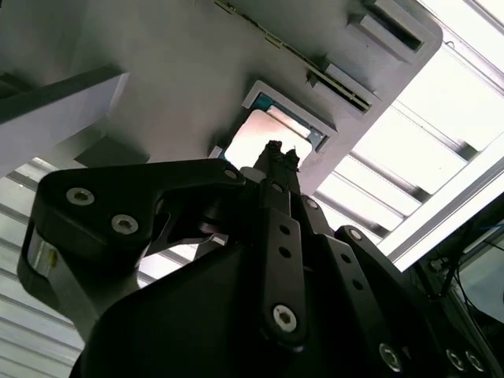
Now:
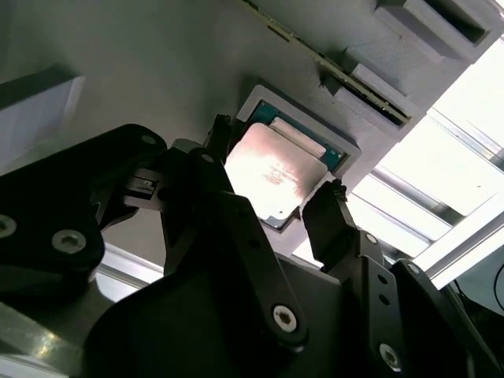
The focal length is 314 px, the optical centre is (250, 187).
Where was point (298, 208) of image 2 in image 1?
hidden
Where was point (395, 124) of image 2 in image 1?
[360, 110]
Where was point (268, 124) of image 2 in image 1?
[266, 111]
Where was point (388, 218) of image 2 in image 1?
[367, 195]
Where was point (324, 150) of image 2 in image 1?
[308, 131]
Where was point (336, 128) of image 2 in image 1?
[320, 116]
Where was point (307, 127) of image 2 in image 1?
[295, 114]
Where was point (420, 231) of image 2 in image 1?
[394, 208]
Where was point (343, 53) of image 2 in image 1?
[323, 57]
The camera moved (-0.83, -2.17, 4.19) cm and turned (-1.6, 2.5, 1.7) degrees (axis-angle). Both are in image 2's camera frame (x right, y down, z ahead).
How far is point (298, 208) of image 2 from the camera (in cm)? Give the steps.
Same point in image 1: hidden, so can't triangulate
Depth by eye: about 15.8 cm
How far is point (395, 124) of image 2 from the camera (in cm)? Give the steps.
Same point in image 1: (360, 110)
Lens distortion: small
Without the rotation = (360, 110) rotated by (1.6, -2.5, -1.7) degrees = (343, 99)
Shift in x = 343 - 395 = -52 px
Pixels from centre = 343 - 250 = 93 px
Depth = (focal length * move right - pixels from centre * move ahead) / shift = (314 * (-0.83) - 93 * 4.19) / (-52) = (-260.62 - 389.67) / (-52) = -650.29 / (-52) = 12.5 cm
